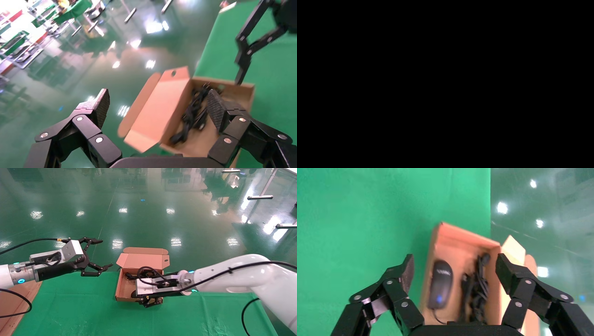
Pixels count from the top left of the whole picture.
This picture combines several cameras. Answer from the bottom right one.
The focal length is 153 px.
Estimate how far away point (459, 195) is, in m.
0.441
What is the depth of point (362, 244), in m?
0.292
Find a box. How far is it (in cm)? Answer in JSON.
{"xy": [451, 243], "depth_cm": 38.6}
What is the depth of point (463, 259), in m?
0.395
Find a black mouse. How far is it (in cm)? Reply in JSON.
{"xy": [439, 283], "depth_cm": 31.5}
